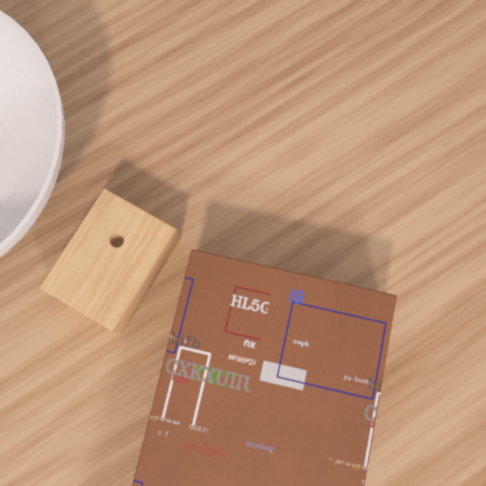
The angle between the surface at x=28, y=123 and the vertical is 50 degrees.
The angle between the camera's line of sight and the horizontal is 78 degrees.
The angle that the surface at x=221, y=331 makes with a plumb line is 90 degrees.
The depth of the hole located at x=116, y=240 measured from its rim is 1 cm.
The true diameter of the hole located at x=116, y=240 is 1 cm.
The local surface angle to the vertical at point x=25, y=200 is 49 degrees.
